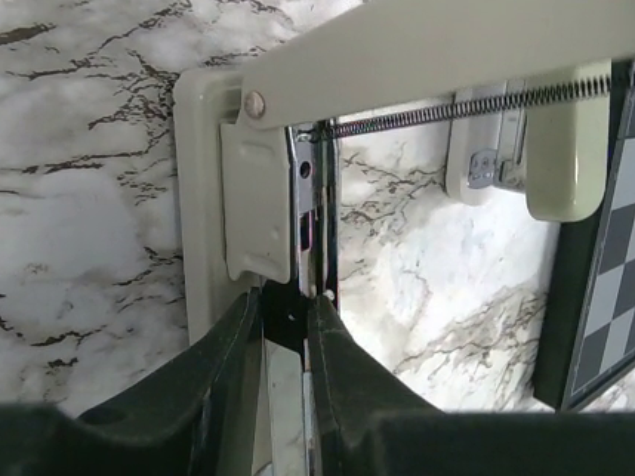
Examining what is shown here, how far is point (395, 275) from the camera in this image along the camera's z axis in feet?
0.716

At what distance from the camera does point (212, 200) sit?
0.139m

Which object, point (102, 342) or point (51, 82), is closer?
point (51, 82)

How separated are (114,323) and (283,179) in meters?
0.058

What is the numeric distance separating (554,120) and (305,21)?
86mm

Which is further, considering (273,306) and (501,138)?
(501,138)

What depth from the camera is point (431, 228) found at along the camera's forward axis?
0.740ft

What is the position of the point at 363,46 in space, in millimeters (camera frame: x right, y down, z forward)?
(8, -32, 97)

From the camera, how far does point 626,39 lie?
0.232ft

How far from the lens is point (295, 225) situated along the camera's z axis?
129 millimetres

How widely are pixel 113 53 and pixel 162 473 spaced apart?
0.102m

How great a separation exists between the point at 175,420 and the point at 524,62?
6.5cm

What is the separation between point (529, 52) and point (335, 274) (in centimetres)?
7.9

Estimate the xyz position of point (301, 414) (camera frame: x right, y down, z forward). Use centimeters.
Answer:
(-0.4, 4.6, 15.2)

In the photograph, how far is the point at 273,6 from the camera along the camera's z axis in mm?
151

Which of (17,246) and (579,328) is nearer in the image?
(17,246)

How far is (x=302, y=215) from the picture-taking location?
132 millimetres

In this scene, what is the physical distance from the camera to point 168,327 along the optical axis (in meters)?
0.155

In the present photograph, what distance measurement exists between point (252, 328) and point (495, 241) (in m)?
0.167

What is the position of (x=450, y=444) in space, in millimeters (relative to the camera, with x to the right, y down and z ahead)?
(7, 11, 32)

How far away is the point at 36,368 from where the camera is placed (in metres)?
0.133

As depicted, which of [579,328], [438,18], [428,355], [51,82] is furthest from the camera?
[579,328]

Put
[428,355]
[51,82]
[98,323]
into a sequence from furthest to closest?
1. [428,355]
2. [98,323]
3. [51,82]
